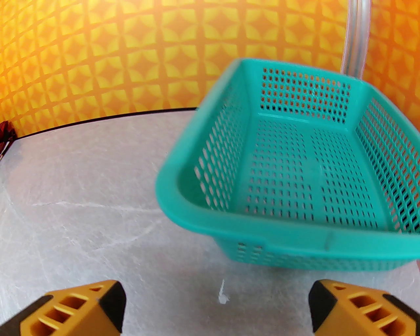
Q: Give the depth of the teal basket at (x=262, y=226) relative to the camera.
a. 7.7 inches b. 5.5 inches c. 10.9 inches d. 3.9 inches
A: d
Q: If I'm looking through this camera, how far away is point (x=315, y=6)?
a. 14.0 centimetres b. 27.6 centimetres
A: b
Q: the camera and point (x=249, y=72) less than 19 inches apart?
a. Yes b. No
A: a
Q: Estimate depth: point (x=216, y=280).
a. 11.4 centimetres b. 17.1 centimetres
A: b
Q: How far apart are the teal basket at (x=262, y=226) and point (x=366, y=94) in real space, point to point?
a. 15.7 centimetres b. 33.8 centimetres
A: b
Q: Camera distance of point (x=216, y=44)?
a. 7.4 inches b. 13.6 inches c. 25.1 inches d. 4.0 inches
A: b
